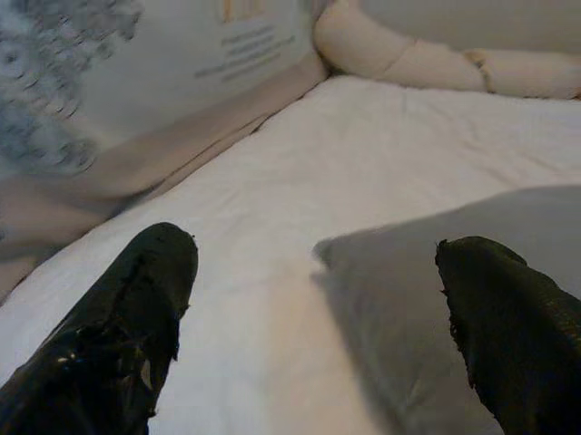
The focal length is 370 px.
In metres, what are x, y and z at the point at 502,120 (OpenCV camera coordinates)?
(0.518, -0.227, 0.902)

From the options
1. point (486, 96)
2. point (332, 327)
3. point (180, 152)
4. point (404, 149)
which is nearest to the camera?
point (332, 327)

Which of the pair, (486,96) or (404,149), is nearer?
(404,149)

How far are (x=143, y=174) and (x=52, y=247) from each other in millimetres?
153

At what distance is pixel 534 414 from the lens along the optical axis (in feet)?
0.214

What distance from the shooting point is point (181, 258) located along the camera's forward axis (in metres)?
0.093

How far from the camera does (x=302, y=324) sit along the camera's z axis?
14.71 inches

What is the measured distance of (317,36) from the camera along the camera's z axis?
3.483ft

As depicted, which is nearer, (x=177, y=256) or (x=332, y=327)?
(x=177, y=256)

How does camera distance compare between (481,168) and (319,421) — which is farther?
(481,168)

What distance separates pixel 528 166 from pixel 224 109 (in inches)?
23.76

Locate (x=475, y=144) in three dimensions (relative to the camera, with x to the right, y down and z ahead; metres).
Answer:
(0.392, -0.147, 0.783)

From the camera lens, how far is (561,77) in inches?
40.23

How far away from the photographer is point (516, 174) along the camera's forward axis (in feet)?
2.262

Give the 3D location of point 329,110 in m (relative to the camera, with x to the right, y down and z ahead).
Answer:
(0.092, -0.245, 0.872)

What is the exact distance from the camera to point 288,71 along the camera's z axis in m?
0.909

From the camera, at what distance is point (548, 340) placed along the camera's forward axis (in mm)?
63

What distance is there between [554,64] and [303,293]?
1069mm

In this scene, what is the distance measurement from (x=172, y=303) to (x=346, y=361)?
29.7cm

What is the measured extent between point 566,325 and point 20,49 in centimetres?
49.6

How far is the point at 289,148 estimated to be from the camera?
27.42 inches

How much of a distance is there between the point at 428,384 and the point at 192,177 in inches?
17.73

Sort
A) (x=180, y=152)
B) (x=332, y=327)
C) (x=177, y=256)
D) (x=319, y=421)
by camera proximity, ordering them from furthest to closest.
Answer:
(x=180, y=152) > (x=332, y=327) > (x=319, y=421) > (x=177, y=256)
